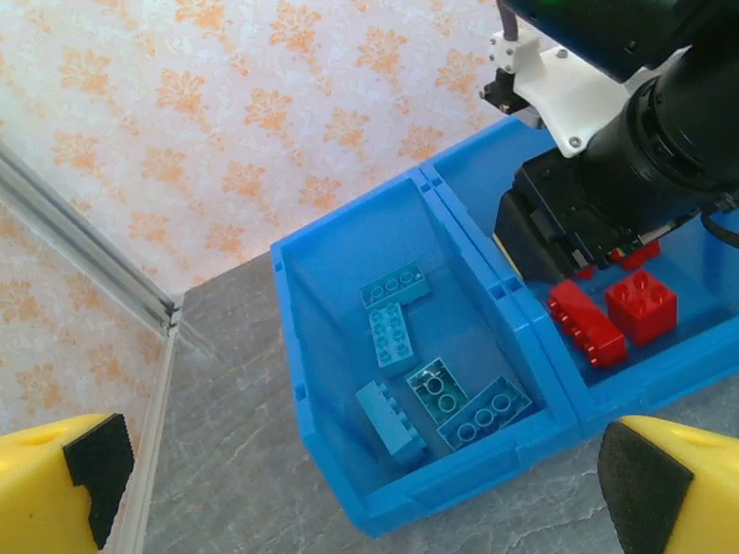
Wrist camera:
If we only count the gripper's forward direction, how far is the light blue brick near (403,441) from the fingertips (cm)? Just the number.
18.5
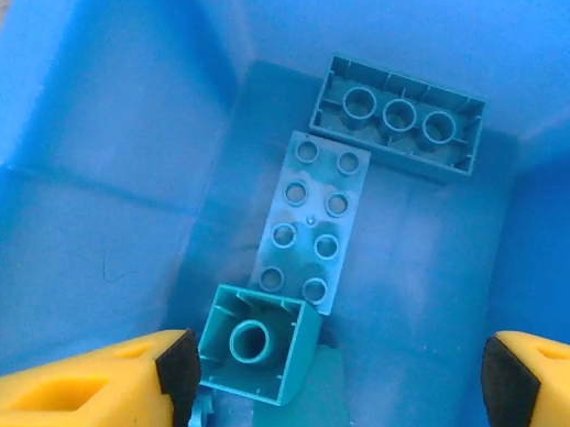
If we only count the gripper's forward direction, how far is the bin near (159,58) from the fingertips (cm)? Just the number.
4.4
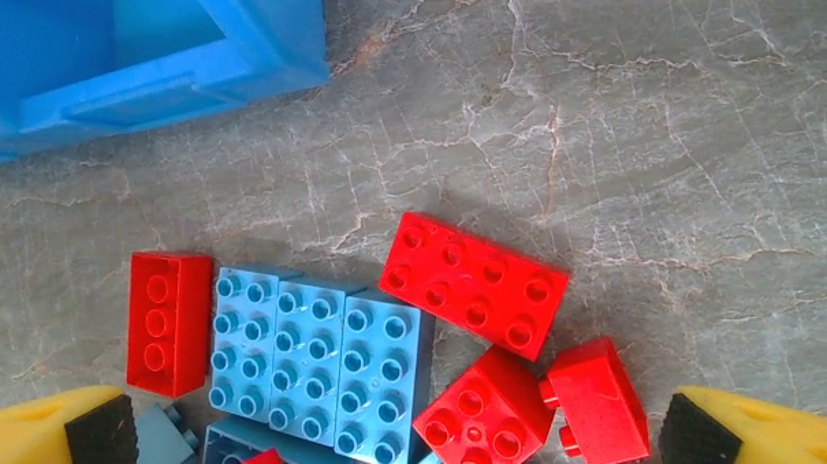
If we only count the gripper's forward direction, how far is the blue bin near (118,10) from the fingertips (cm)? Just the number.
23.6
